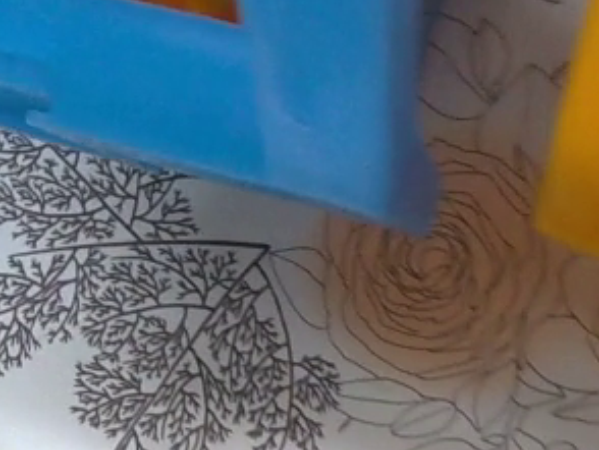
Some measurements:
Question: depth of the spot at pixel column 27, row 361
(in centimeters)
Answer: 14.8

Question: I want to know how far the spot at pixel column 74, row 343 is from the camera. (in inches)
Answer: 5.8

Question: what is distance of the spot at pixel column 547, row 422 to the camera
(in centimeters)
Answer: 12.2

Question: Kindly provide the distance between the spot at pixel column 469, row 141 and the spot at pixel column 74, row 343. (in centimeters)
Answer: 7.9

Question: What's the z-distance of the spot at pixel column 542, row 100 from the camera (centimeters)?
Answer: 12.8

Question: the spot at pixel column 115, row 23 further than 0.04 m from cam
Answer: yes

